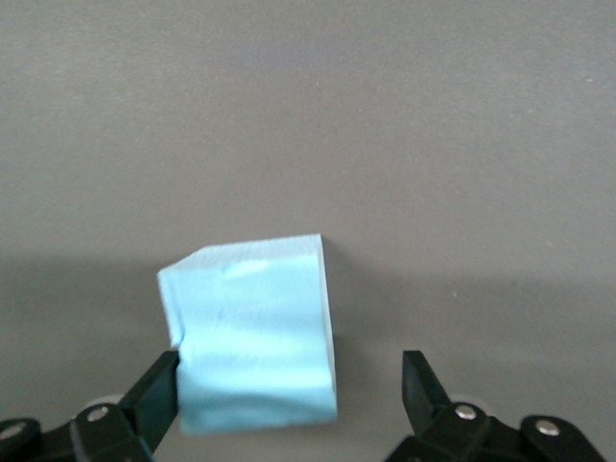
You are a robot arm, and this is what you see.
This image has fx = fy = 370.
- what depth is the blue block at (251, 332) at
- about 132 mm
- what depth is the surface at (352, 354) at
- about 192 mm
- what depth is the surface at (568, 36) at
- about 176 mm
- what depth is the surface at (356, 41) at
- about 175 mm
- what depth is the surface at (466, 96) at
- about 178 mm
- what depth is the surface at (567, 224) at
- about 187 mm
